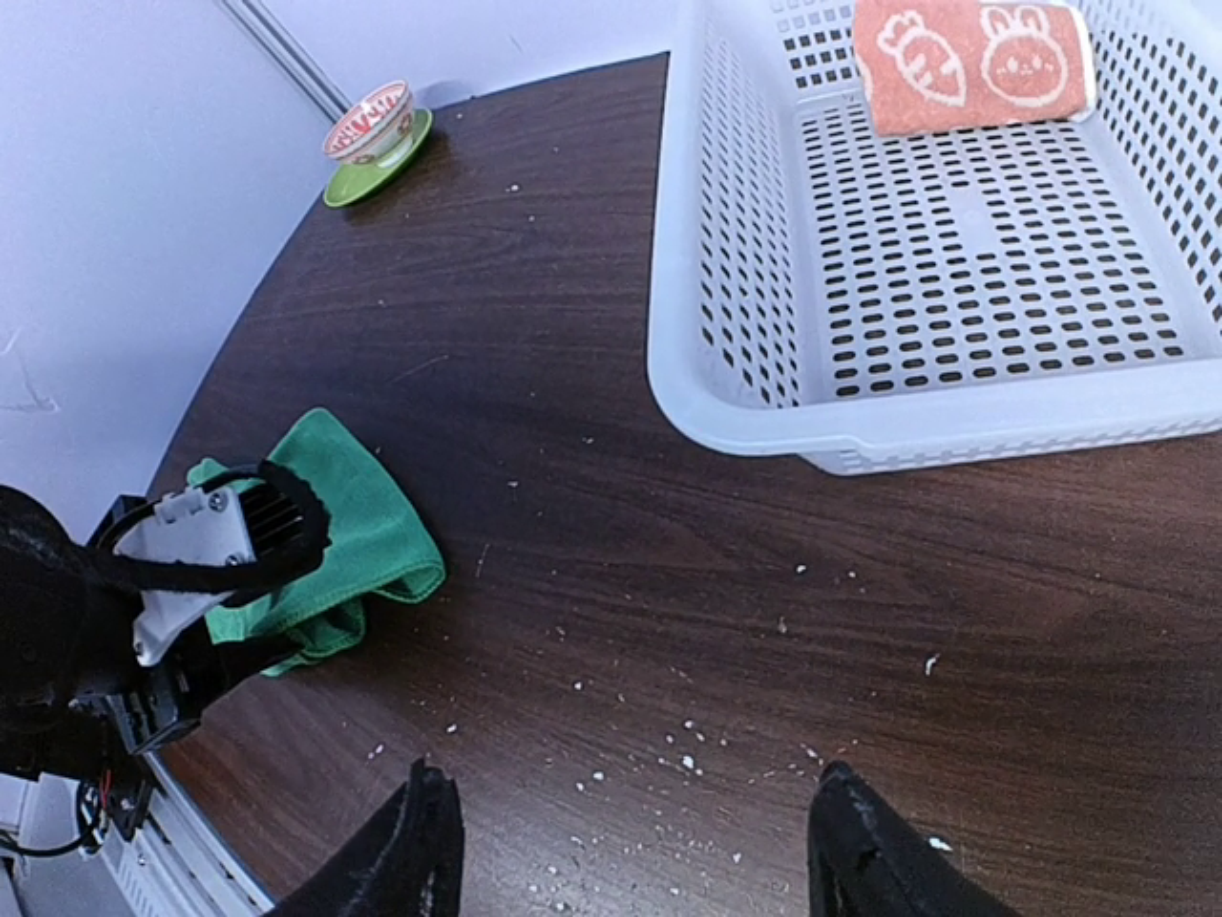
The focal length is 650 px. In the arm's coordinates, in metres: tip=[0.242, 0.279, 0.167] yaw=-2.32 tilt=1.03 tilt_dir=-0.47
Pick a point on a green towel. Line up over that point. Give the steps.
Green towel: at (384, 553)
Spot straight below the gripper: (807, 798)
Gap right in the image ~ -0.201 m
Gap up in the image ~ 0.128 m
Image right, in the arm's axes = (cos(yaw), sin(yaw)) = (cos(-2.32), sin(-2.32)) = (-0.681, -0.732)
Image up, in the arm's axes = (-sin(yaw), cos(yaw)) = (0.732, -0.681)
Move = gap right * image right + gap up * image up = -0.201 * (-0.681, -0.732) + 0.128 * (0.732, -0.681) = (0.231, 0.060) m
New position = tip + move = (0.242, 0.279) + (0.231, 0.060) = (0.473, 0.339) m
Length of the move = sqrt(0.231**2 + 0.060**2) = 0.239 m
Lined up before moving (within 0.02 m)? 0.239 >= 0.02, so no
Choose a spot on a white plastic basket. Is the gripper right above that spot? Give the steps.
White plastic basket: at (875, 304)
Spot straight below the gripper: (807, 798)
Gap right in the image ~ 0.067 m
Gap up in the image ~ 0.214 m
Image right, in the arm's axes = (cos(yaw), sin(yaw)) = (cos(-2.32), sin(-2.32)) = (-0.681, -0.732)
Image up, in the arm's axes = (-sin(yaw), cos(yaw)) = (0.732, -0.681)
Move = gap right * image right + gap up * image up = 0.067 * (-0.681, -0.732) + 0.214 * (0.732, -0.681) = (0.111, -0.195) m
New position = tip + move = (0.242, 0.279) + (0.111, -0.195) = (0.353, 0.084) m
Length of the move = sqrt(0.111**2 + (-0.195)**2) = 0.224 m
Lined up (within 0.02 m)? 0.224 >= 0.02, so no
